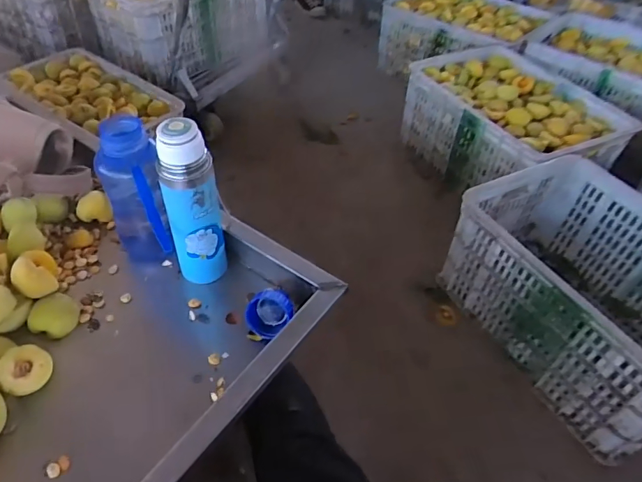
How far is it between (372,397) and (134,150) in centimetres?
70.3

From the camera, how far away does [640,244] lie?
1282 mm

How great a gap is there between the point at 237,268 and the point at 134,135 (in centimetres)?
24.3

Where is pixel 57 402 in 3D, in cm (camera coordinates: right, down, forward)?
(-31.0, 19.0, 52.7)

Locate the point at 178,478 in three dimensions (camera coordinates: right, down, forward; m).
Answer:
(-0.135, 0.224, 0.431)

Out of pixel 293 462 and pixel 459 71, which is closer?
pixel 293 462

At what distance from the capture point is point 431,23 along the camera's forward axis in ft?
5.93

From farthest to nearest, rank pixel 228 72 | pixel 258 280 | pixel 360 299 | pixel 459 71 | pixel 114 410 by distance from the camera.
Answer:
1. pixel 228 72
2. pixel 459 71
3. pixel 360 299
4. pixel 258 280
5. pixel 114 410

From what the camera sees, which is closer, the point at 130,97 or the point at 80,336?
the point at 80,336

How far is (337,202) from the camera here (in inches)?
53.23

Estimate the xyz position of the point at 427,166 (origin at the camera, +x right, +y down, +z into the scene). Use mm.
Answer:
(368, -260, 1679)

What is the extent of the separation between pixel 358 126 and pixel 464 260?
2.793 feet

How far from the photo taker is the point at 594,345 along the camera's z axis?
945mm

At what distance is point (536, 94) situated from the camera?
1.50 m

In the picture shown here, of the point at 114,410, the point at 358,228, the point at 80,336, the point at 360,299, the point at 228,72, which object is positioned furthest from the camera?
the point at 228,72

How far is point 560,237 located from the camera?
1.45m

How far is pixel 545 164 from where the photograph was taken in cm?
122.3

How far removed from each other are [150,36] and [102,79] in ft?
0.69

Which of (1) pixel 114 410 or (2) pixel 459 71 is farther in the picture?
(2) pixel 459 71

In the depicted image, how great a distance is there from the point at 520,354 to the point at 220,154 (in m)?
1.09

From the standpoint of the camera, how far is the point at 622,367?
0.93 m

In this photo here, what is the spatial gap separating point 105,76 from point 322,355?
3.615 ft

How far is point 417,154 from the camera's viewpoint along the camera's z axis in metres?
1.66
